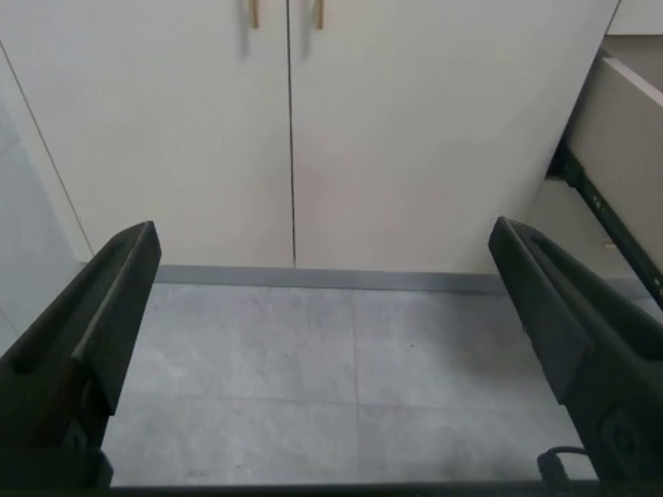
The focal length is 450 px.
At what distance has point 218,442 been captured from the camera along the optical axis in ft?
2.475

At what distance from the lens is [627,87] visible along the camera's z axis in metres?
0.596

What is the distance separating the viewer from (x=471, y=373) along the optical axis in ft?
2.908

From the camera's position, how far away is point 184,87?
0.658 m

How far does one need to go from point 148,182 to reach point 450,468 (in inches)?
27.95

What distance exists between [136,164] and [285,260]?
1.109ft

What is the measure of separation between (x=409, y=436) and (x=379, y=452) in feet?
0.201

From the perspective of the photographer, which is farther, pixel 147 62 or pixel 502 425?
pixel 502 425

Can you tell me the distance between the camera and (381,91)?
2.196ft

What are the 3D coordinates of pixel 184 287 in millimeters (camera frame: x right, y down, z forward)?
(-351, 94, 1038)

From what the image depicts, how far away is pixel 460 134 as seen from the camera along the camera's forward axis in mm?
719

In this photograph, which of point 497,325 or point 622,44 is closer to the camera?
point 622,44

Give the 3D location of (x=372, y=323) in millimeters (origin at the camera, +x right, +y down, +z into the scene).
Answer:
(85, 163, 978)

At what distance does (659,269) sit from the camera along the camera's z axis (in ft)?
1.787

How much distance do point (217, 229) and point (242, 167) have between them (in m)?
0.156

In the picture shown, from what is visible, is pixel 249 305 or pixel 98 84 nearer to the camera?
pixel 98 84

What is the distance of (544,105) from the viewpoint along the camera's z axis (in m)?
0.685
